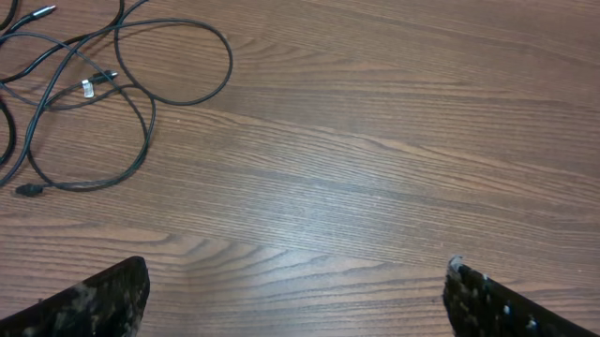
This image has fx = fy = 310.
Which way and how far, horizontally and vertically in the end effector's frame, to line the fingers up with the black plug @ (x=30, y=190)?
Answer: Left 29.6 cm, down 9.4 cm.
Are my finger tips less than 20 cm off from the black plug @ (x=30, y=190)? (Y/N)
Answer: N.
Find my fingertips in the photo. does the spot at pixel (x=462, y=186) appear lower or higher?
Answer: Higher.
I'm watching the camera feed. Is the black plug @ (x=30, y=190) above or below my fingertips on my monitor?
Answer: Above.
